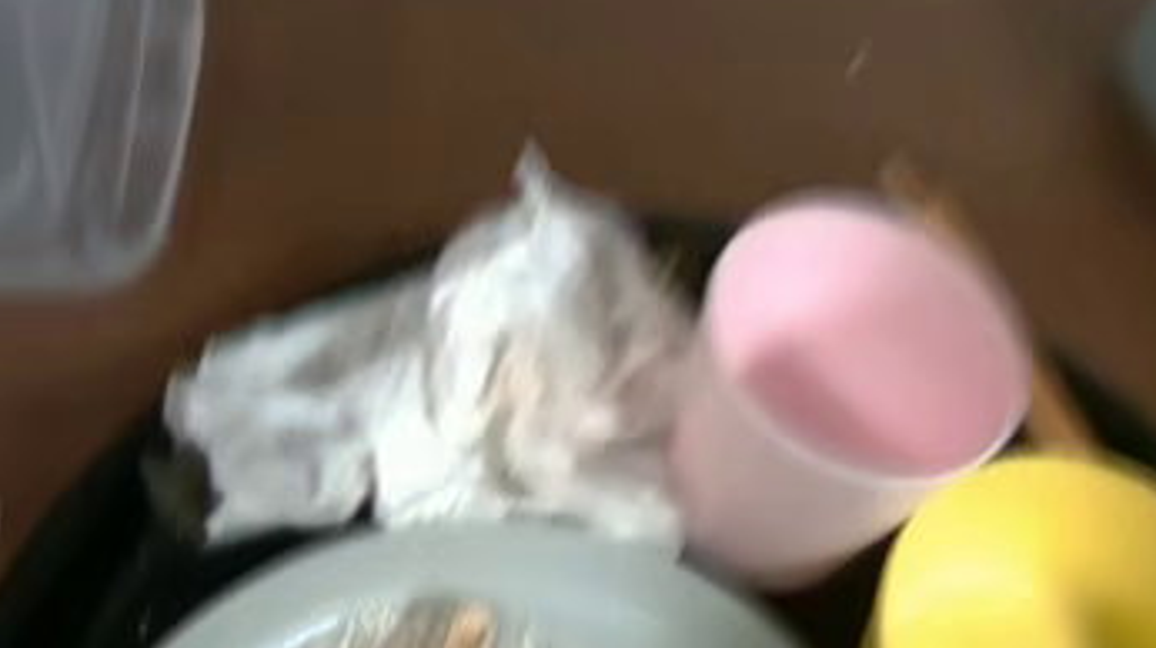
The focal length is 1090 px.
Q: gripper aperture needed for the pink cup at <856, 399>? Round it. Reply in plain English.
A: 4in
